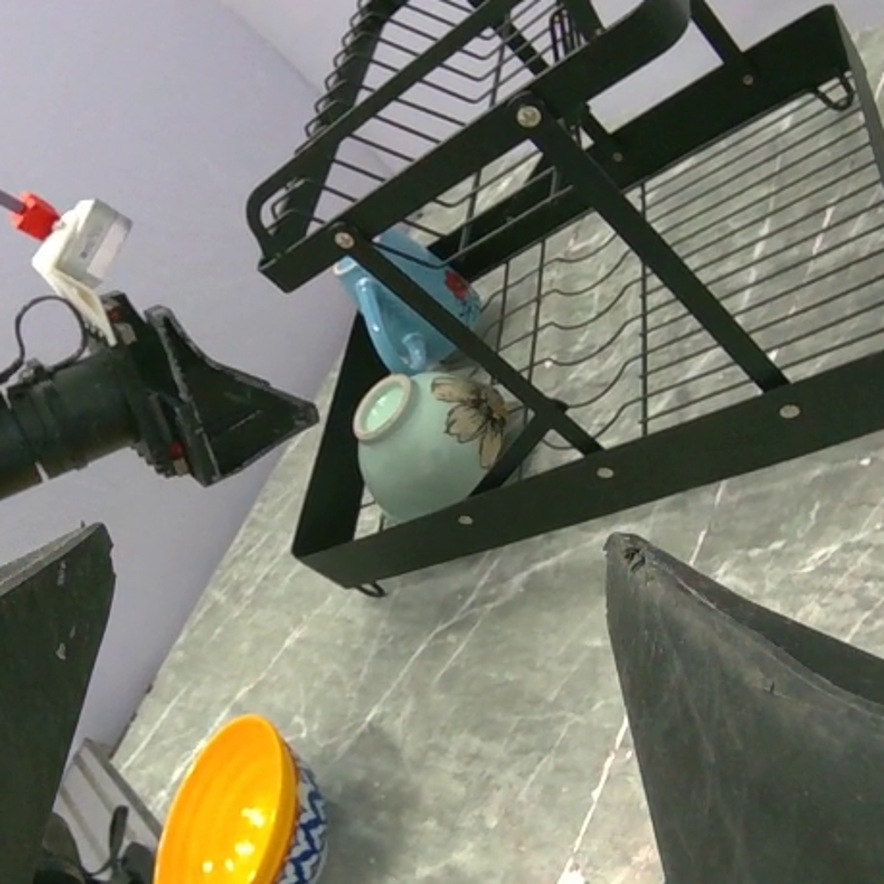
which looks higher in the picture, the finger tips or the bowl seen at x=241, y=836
The finger tips.
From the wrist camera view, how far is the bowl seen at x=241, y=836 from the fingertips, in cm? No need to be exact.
42cm.
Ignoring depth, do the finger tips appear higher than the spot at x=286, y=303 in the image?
No.
